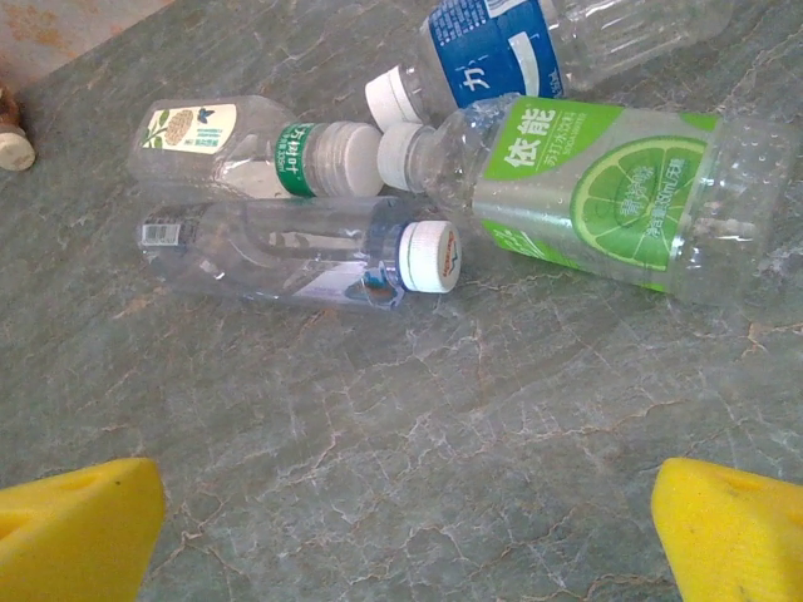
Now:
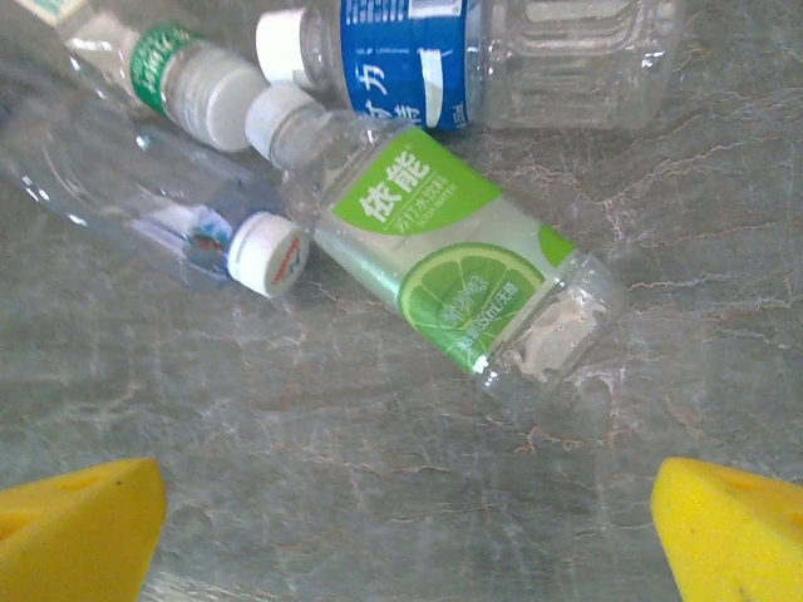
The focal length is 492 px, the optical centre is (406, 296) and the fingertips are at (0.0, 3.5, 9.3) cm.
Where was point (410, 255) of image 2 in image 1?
[569, 178]
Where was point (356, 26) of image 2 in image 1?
[450, 44]
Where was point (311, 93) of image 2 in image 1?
[422, 123]
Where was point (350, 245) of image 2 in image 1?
[507, 201]
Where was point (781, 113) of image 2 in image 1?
out of view
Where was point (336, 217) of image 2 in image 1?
[489, 182]
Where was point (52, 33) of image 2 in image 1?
[214, 161]
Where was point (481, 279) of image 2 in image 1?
[644, 167]
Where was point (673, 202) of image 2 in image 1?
[787, 80]
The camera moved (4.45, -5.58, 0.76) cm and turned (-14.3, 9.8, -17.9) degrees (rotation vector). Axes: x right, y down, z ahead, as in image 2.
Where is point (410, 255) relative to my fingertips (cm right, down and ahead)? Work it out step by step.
Match in image 1: (569, 178)
Lens distortion: small
Without the rotation = (569, 178) rotated by (14.3, -9.8, 17.9) degrees = (538, 95)
Shift in y = 95 - 255 = -160 px
Pixels from centre = 95 - 296 = -201 px
Depth = (focal length · move down - pixels from centre · move ahead) / shift = (492 · (-5.58) - (-201) · 0.76) / (-160) = (-2745.36 - (-152.76)) / (-160) = -2592.6 / (-160) = 16.2 cm
Right of the camera = (x - centre x) · depth / focal length = (410 - 406) · 16.2 / 492 = 0.1 cm
Down from the camera = (y - centre y) · depth / focal length = (255 - 296) · 16.2 / 492 = -1.3 cm
Offset = (right, down, depth) - fingertips = (0.1, -1.3, 16.2) - (0.0, 3.5, 9.3) = (0.1, -4.8, 6.9) cm
Between the fingers? no
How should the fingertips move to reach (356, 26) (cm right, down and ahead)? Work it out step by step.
Match in image 1: (450, 44)
Lens distortion: small
Without the rotation = (450, 44) rotated by (14.3, -9.8, 17.9) degrees = (476, -112)
Shift in y = -112 - 26 = -138 px
Pixels from centre = -112 - 296 = -408 px
Depth = (focal length · move down - pixels from centre · move ahead) / shift = (492 · (-5.58) - (-408) · 0.76) / (-138) = (-2745.36 - (-310.08)) / (-138) = -2435.28 / (-138) = 17.6 cm
Right of the camera = (x - centre x) · depth / focal length = (356 - 406) · 17.6 / 492 = -1.8 cm
Down from the camera = (y - centre y) · depth / focal length = (26 - 296) · 17.6 / 492 = -9.7 cm
Offset = (right, down, depth) - fingertips = (-1.8, -9.7, 17.6) - (0.0, 3.5, 9.3) = (-1.8, -13.2, 8.3) cm
Between the fingers? no
